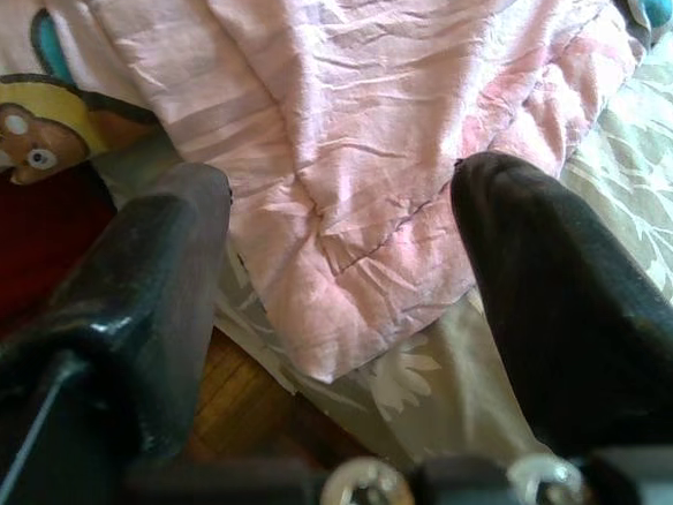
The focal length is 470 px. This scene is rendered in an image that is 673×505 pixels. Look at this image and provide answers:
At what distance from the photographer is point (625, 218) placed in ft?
0.794

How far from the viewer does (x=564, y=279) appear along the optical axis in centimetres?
6.2

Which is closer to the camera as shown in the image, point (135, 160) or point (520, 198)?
point (520, 198)

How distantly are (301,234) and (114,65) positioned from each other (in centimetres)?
12.2

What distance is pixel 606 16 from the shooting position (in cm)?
27.1

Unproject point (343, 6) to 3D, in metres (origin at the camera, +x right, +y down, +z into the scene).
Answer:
(0.003, -0.125, 0.230)

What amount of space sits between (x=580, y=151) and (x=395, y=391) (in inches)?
6.66

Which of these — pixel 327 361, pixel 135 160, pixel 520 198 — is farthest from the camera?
pixel 135 160

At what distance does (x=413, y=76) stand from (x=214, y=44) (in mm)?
99

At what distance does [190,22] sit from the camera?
0.216 m

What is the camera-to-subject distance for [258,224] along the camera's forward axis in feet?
0.769

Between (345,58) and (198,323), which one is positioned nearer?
(198,323)

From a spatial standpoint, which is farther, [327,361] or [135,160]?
[135,160]

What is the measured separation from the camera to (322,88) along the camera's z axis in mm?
224

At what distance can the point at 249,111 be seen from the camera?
0.745ft

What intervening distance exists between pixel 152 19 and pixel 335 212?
125 mm

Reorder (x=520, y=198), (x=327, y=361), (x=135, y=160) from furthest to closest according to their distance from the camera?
1. (x=135, y=160)
2. (x=327, y=361)
3. (x=520, y=198)

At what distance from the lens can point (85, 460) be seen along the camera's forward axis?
0.192 ft

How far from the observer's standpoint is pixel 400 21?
23.7 cm

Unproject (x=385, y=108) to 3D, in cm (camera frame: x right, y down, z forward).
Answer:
(2.4, -7.2, 23.1)

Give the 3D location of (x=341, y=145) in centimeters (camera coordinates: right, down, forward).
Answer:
(0.2, -5.3, 22.8)

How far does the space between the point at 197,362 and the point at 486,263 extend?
0.180 feet

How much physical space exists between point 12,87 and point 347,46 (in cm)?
16.4
